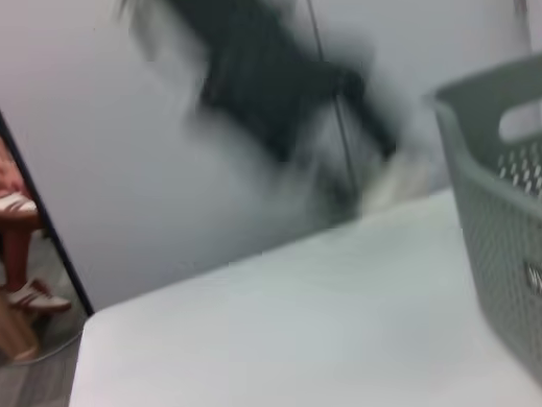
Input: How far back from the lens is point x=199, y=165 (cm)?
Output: About 81.7 cm.
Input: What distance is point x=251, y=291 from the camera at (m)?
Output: About 0.678 m.
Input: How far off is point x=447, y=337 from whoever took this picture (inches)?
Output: About 19.7 in.
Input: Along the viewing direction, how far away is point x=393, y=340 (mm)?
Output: About 519 mm.
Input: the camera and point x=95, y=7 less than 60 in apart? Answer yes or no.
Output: Yes.
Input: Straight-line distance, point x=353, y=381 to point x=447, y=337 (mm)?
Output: About 84 mm.
